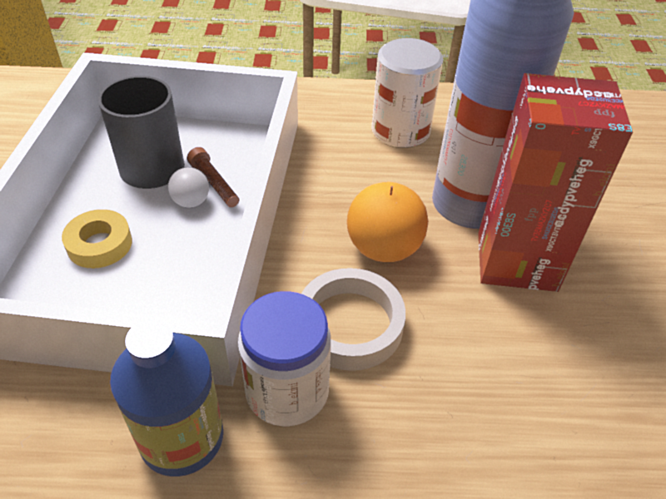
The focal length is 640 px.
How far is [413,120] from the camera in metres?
0.749

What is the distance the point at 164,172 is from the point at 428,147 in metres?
0.316

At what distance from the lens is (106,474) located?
50.2cm

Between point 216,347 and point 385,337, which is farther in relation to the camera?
point 385,337

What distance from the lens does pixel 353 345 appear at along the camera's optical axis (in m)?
0.560

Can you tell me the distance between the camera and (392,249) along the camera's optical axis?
2.016 ft

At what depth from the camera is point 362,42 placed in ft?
7.531

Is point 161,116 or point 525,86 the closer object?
point 525,86

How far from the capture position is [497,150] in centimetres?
61.4

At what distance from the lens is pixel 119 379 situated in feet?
1.430

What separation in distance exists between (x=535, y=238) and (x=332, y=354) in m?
0.214

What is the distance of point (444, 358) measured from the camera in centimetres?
58.2

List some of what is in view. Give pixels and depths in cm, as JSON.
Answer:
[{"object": "bolt", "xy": [212, 175], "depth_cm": 70.7}, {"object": "bottle", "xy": [167, 399], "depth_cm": 42.9}, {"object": "ball", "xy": [188, 187], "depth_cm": 66.9}, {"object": "mug", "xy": [142, 135], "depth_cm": 66.4}]

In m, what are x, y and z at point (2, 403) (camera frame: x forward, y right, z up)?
(0.540, -0.279, -0.130)

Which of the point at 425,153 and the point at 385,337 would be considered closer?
the point at 385,337

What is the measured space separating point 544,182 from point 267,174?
26.1 cm

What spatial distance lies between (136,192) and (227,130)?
0.146m

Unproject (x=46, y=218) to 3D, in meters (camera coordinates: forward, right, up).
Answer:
(0.683, -0.306, 0.033)
